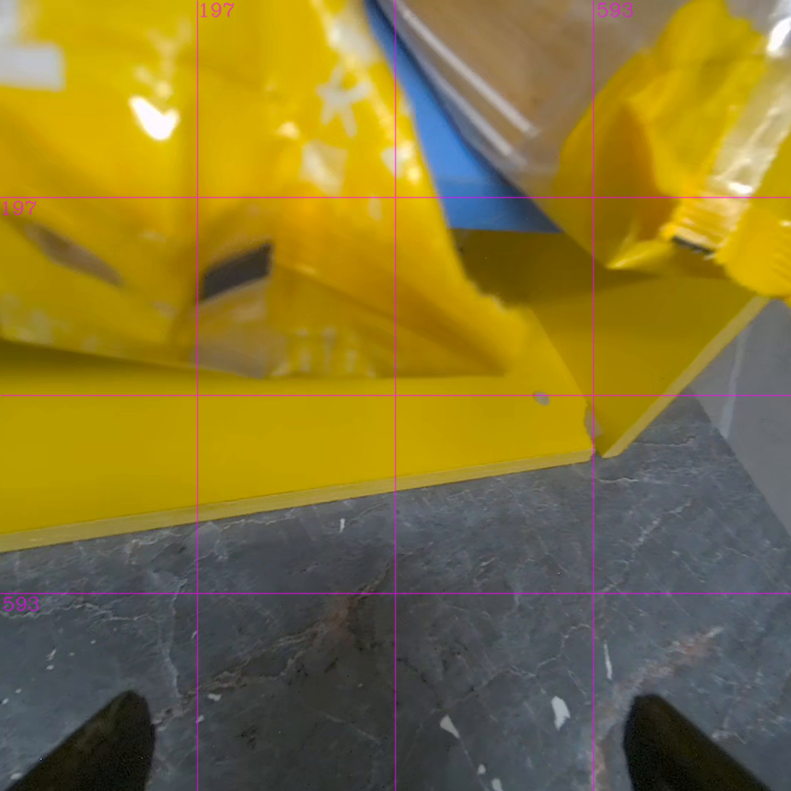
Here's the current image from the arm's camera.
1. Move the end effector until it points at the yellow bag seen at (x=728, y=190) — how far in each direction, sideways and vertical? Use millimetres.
Right by 73mm / up by 84mm.
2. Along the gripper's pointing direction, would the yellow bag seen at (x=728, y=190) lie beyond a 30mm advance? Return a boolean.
True
